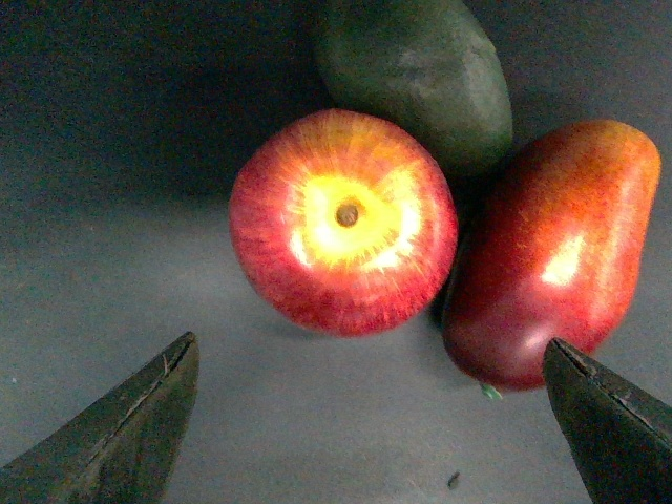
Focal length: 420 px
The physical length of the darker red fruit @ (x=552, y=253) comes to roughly 110 mm.
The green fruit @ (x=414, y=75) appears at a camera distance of 137 mm.
